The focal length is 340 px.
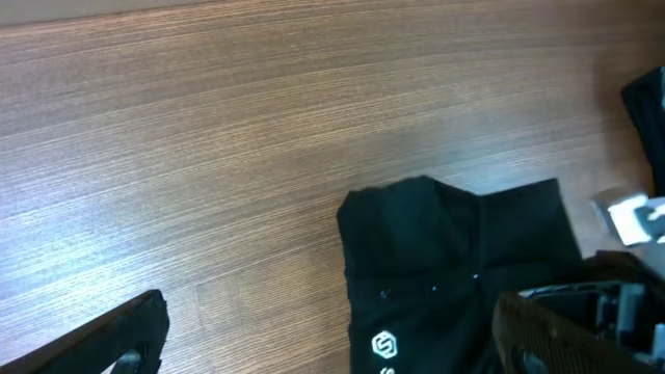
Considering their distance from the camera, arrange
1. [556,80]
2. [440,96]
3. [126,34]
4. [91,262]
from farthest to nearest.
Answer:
[556,80], [440,96], [126,34], [91,262]

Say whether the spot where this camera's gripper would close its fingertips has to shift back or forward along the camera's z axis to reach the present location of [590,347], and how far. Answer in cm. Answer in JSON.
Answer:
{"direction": "back", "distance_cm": 3.2}

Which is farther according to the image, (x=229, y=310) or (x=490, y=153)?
(x=490, y=153)

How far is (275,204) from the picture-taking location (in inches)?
13.47

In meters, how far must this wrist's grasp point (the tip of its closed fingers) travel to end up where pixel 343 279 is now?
0.256

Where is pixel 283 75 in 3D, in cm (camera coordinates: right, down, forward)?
(-5.3, -12.1, 36.2)

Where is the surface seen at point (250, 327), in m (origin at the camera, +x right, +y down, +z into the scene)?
(-0.078, 0.134, 0.321)

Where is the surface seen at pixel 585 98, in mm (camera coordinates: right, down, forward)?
(331, -117, 437)

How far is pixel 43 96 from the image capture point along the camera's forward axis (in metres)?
0.316

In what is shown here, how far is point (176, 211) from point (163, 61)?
0.154 metres

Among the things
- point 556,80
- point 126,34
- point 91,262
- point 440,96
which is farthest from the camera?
point 556,80

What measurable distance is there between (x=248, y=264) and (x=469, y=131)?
28.8 cm

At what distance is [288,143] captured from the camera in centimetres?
35.3

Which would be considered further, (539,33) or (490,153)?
(539,33)

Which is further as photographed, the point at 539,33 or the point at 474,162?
the point at 539,33

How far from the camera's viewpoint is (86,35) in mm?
330

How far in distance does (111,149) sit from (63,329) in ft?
0.544

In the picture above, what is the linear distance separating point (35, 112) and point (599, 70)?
656 millimetres

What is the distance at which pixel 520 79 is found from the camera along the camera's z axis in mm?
421

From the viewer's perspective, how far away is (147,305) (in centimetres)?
8.5

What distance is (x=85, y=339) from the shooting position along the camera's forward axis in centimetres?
6.6

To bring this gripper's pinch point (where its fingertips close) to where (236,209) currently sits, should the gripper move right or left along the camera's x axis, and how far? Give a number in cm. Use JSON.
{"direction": "left", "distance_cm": 9.5}

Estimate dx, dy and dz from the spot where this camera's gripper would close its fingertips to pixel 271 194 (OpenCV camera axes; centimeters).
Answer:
(-6.1, -2.7, 24.7)

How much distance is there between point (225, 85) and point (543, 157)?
382 mm

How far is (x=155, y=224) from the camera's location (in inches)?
12.53

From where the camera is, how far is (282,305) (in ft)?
1.080

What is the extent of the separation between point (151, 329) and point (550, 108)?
486mm
